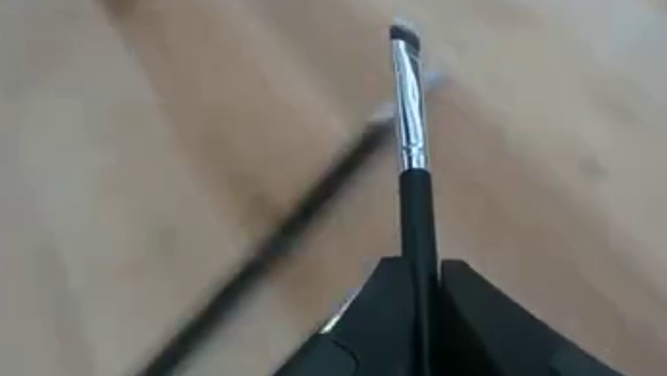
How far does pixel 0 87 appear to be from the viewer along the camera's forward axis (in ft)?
0.692

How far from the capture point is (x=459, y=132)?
0.616 feet

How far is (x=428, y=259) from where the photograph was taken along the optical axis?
0.339 feet

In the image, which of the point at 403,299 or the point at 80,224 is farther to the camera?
the point at 80,224

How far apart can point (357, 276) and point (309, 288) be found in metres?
0.012

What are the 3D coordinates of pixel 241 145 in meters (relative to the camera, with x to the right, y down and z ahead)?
(-0.027, -0.013, 0.188)

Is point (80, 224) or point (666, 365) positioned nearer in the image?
point (666, 365)

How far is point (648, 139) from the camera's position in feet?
0.599

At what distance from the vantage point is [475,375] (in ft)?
0.252

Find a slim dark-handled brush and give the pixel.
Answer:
(409, 141)

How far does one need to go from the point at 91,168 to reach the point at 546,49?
152 mm

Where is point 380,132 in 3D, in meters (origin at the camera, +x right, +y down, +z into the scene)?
(0.014, -0.017, 0.189)

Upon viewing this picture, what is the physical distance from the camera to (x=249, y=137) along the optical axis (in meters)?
0.191

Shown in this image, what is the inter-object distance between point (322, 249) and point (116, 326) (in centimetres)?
5.3

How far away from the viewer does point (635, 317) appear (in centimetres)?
14.6

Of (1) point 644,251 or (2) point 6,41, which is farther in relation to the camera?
(2) point 6,41

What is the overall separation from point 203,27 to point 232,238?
96 millimetres

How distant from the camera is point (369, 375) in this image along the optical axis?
0.066 metres
